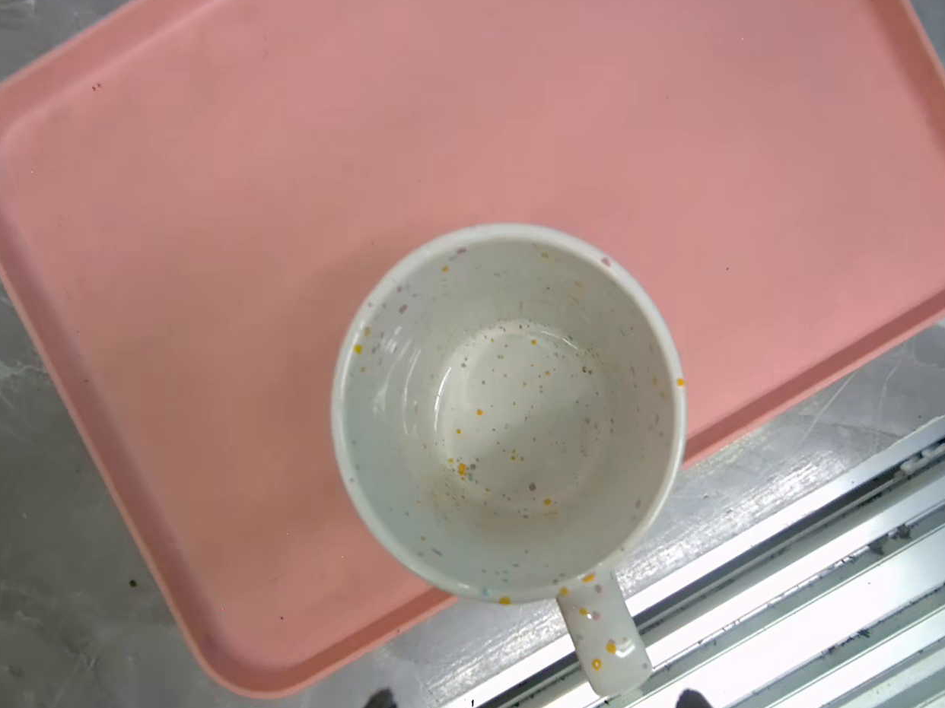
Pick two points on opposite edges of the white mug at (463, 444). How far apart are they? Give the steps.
Real size ≈ 8.7 cm
Opposite edges: (333, 425), (675, 476)
Apparent size = sqrt((675 - 333)^2 + (476 - 425)^2) = 346 px
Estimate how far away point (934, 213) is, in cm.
22.0
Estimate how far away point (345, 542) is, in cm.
22.5
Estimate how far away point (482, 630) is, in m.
0.23
